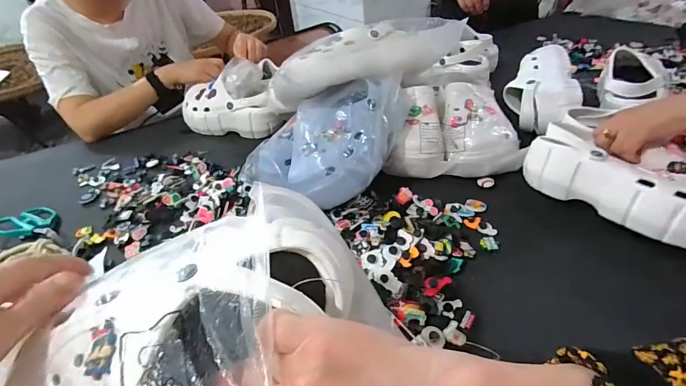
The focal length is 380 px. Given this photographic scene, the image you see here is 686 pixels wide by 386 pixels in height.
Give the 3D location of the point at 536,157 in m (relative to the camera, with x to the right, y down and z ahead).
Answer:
(0.283, -0.052, 0.548)

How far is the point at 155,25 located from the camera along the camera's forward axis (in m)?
1.03

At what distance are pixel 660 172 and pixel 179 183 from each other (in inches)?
28.57

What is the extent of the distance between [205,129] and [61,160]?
30.5 cm

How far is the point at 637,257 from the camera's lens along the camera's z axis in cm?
45.0

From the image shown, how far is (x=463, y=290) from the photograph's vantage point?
460 millimetres

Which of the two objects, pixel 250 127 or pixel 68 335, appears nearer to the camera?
pixel 68 335

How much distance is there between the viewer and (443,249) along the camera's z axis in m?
0.50

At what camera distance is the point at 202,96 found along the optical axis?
84.5 cm

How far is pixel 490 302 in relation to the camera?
447 millimetres

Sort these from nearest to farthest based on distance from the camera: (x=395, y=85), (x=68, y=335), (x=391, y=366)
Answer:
(x=391, y=366), (x=68, y=335), (x=395, y=85)

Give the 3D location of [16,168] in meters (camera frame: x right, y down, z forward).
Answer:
(-0.673, -0.052, 0.781)

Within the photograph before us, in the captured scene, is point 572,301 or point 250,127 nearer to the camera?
point 572,301

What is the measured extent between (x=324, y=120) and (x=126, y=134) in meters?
0.61

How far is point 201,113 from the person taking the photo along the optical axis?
84.1cm

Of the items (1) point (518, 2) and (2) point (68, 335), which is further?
(1) point (518, 2)

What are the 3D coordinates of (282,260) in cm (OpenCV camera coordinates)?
(-4.1, 4.5, 25.6)

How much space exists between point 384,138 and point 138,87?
0.66 meters

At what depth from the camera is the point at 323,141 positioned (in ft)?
1.81

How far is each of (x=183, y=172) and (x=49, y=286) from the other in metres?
0.50

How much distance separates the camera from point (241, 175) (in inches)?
25.99

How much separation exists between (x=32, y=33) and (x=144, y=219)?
1.921 feet

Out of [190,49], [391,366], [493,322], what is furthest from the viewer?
[190,49]
